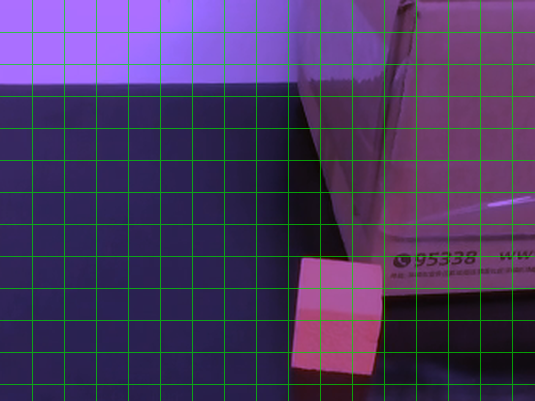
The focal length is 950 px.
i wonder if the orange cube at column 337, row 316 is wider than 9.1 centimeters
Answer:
no
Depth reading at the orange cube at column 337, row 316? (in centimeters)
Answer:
about 41.0 centimeters
